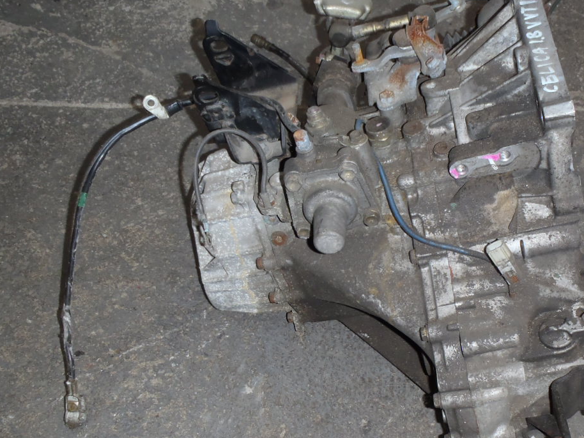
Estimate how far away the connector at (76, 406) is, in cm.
80.0
